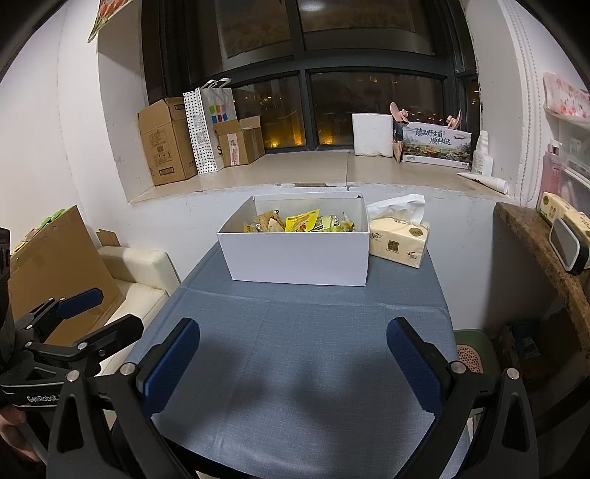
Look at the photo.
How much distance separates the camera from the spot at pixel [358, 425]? 218 millimeters
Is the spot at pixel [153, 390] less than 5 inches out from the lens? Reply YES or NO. YES
